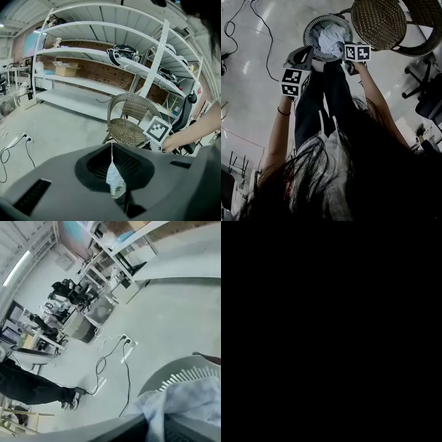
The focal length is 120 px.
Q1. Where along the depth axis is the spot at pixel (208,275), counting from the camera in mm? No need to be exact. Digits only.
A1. 624

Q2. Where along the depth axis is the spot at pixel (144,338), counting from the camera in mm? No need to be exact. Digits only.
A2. 974

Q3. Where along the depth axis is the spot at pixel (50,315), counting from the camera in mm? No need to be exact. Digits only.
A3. 4238

